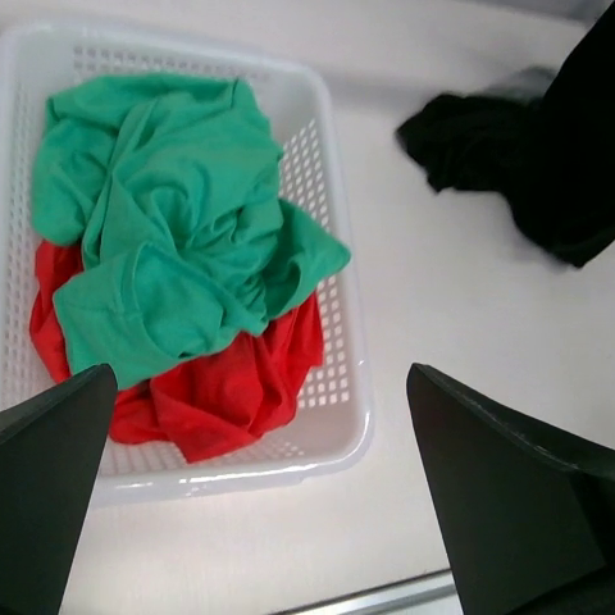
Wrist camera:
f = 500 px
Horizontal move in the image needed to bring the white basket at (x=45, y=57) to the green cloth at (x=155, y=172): right.
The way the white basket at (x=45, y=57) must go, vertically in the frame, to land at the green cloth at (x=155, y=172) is down.
